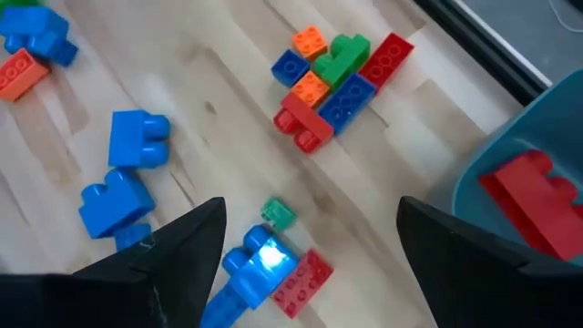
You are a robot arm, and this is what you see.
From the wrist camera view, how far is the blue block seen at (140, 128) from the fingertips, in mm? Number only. 290
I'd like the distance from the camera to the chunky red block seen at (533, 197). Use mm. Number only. 271
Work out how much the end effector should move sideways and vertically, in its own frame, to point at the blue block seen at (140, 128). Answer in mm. 179 to the left / 26 down
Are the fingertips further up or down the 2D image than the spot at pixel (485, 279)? up
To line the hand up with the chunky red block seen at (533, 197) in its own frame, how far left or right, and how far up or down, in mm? 214 to the right / 71 down
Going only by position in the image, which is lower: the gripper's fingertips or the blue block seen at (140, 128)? the gripper's fingertips
